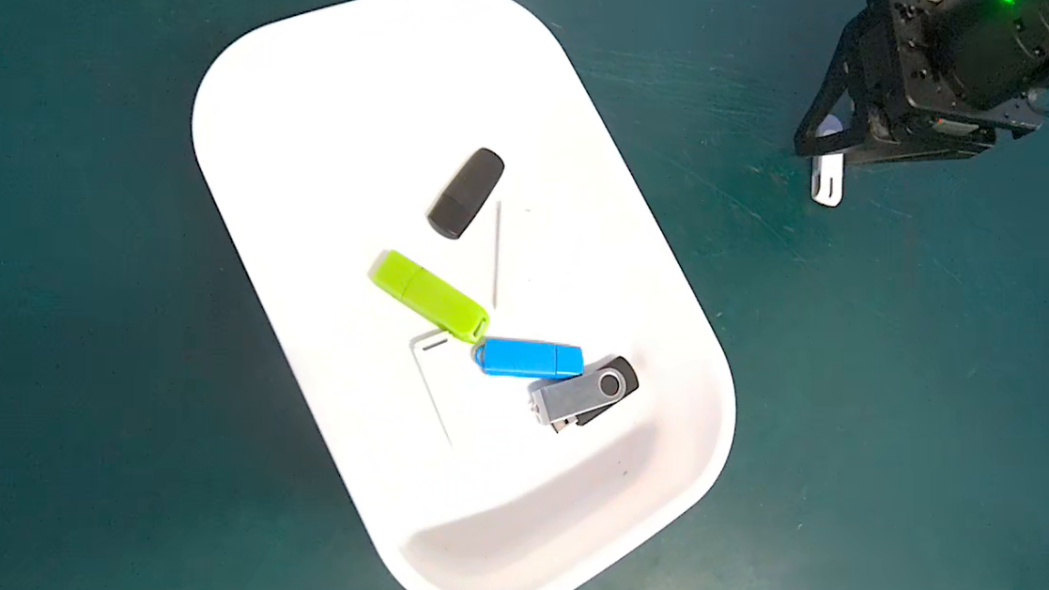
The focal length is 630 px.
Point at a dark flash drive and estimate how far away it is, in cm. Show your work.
Location: (456, 207)
Opposite edges: (439, 232), (494, 154)
Size in pixels = √((494 - 439)² + (232 - 154)²) = 95 px
True size ≈ 4.9 cm
Depth = focal length × true size / size in pixels = 630 × 4.9 / 95 = 32.5 cm
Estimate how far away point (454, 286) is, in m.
0.30
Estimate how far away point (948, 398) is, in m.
0.38
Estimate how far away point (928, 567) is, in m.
0.35
